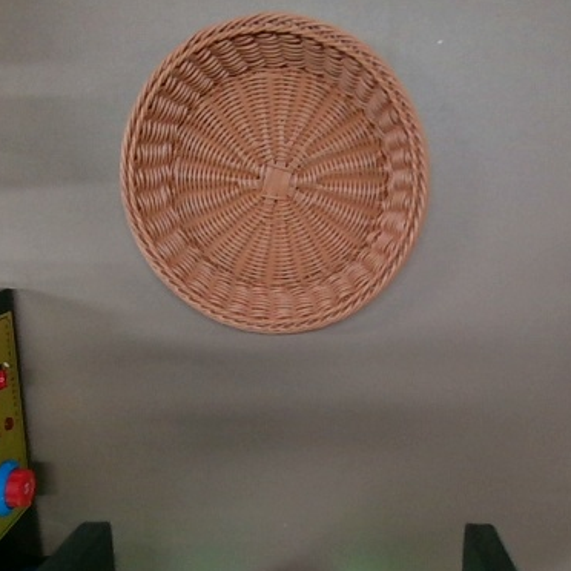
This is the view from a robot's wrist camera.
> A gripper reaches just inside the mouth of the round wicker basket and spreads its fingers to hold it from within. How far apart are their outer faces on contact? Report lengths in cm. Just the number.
27.4
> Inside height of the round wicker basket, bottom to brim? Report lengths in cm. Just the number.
4.4
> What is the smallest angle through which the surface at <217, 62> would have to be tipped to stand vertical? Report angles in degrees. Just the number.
33
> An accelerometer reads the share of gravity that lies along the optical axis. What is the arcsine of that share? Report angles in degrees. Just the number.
80
